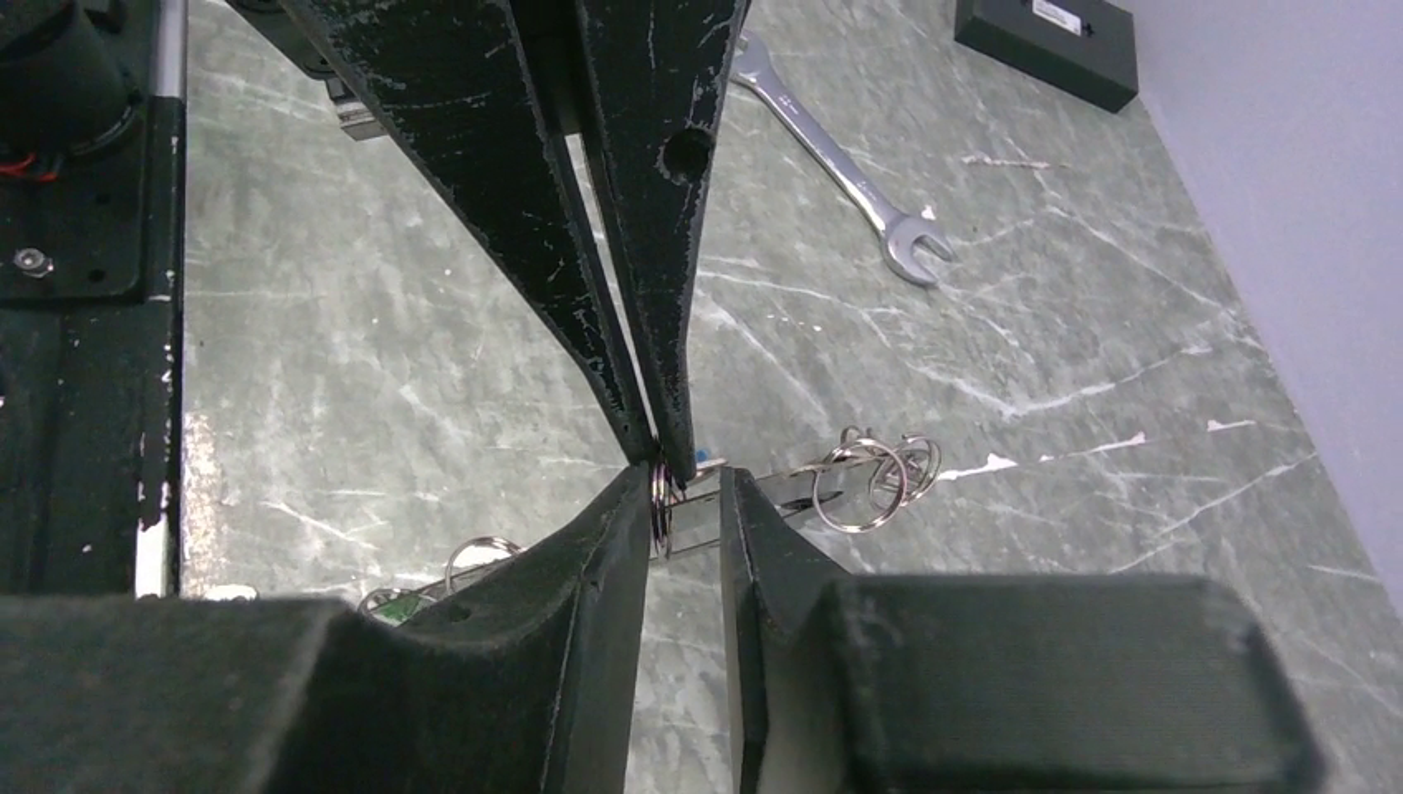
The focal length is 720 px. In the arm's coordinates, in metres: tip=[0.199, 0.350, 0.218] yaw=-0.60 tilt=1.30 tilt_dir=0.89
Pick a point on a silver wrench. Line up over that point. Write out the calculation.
Silver wrench: pixel (837, 157)
Spot straight below the gripper: (574, 607)
Gap right in the image ≈ 0.149 m
Gap up in the image ≈ 0.297 m
Image right, in the arm's axes = (cos(yaw), sin(yaw)) = (cos(-0.60), sin(-0.60)) = (0.825, -0.565)
Image up, in the arm's axes = (-sin(yaw), cos(yaw)) = (0.565, 0.825)
Move = gap right × image right + gap up × image up = 0.149 × (0.825, -0.565) + 0.297 × (0.565, 0.825) = (0.291, 0.161) m
Goal = tip + move = (0.199, 0.350) + (0.291, 0.161) = (0.490, 0.511) m
Length of the move = √(0.291² + 0.161²) = 0.333 m
Lined up before moving (within 0.02 m)? 0.333 ≥ 0.02, so no
